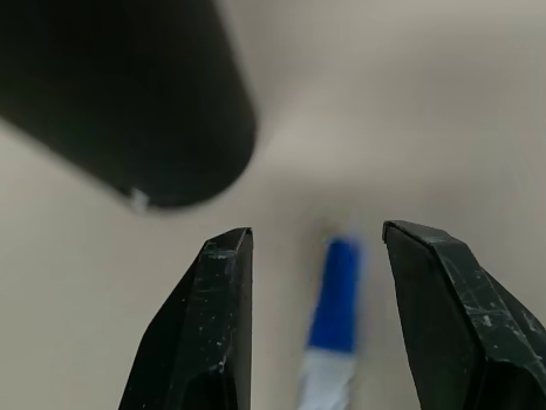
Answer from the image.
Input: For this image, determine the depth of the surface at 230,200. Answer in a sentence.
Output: The distance from the camera to the surface at 230,200 is 15.2cm.
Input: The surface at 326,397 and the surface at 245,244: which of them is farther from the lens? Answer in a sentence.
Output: Comparing the surface at 245,244 and the surface at 326,397, the more distant object is the surface at 326,397.
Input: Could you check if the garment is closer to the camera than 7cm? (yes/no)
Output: I can't spot any garment.
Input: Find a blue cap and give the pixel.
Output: 338,295
